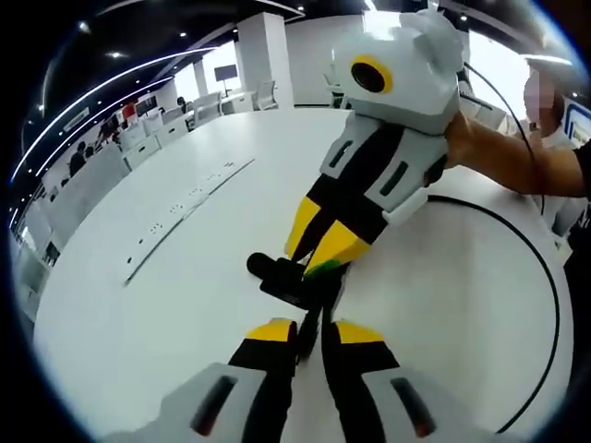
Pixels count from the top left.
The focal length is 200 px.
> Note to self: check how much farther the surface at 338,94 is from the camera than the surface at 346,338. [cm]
Looks like 176.4 centimetres.
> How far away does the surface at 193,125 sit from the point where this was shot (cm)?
The camera is 186.6 centimetres from the surface at 193,125.
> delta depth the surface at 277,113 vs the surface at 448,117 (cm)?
54.2 centimetres, approximately.
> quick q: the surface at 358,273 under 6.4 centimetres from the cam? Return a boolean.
False
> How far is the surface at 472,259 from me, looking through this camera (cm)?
Approximately 14.6 centimetres.
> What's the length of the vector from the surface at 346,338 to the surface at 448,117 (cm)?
Somewhere around 13.7 centimetres.
